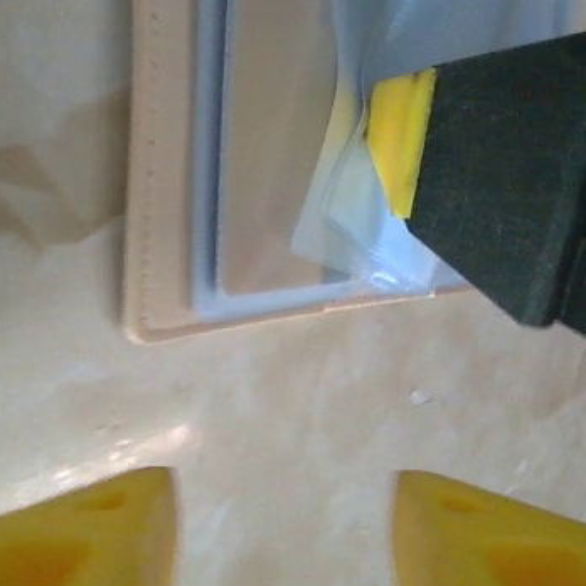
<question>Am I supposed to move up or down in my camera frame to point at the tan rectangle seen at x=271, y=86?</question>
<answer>Go up.</answer>
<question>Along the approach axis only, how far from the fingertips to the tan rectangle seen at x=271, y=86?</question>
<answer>8.0 cm forward.</answer>
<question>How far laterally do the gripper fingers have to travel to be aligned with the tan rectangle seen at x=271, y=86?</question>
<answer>0.3 cm to the left.</answer>
